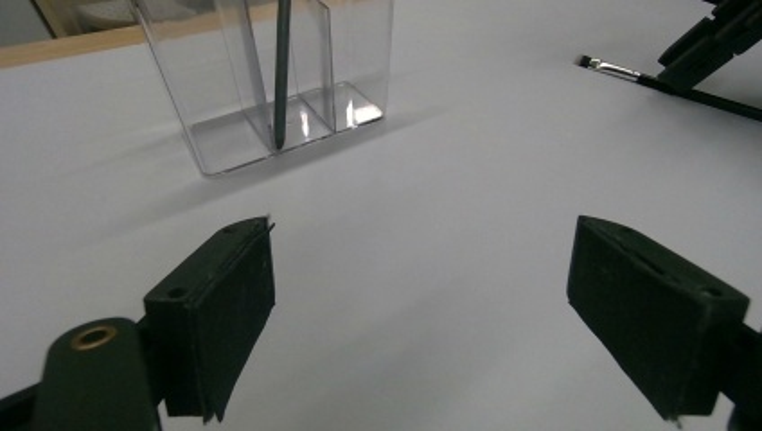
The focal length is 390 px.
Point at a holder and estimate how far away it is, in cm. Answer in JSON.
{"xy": [212, 38], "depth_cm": 17.7}
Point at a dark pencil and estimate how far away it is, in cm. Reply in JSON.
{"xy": [281, 101], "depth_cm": 21.8}
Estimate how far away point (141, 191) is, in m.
0.218
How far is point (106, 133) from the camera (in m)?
0.251
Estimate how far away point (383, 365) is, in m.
0.158
